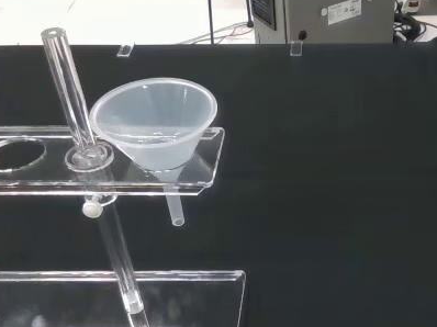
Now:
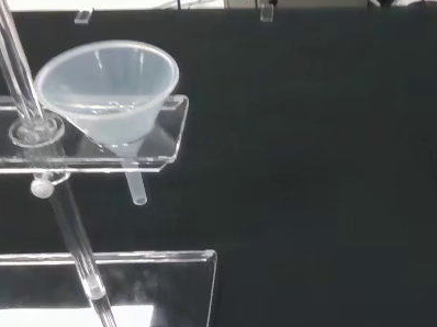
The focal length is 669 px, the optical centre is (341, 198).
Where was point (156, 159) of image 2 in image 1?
[195, 184]
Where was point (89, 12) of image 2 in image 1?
[130, 47]
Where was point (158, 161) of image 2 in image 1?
[197, 186]
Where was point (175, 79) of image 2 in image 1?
[213, 113]
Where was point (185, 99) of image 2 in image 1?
[221, 130]
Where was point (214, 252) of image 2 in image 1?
[243, 272]
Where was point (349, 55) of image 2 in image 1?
[373, 89]
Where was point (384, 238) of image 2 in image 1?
[403, 262]
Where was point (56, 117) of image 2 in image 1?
[107, 145]
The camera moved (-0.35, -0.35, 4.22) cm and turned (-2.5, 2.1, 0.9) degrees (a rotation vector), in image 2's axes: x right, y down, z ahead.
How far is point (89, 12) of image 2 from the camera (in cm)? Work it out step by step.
Same point in image 1: (130, 47)
Lens distortion: small
Without the rotation = (130, 47) rotated by (2.5, -2.1, -0.9) degrees = (98, 18)
Shift in x = 98 - 89 = 9 px, too small to triangulate
Depth by eye: about 97.3 cm
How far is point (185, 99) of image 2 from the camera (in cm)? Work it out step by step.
Same point in image 1: (221, 130)
Lens distortion: small
Without the rotation = (221, 130) rotated by (2.5, -2.1, -0.9) degrees = (193, 102)
Shift in x = 193 - 185 = 8 px, too small to triangulate
Depth by eye: about 48.4 cm
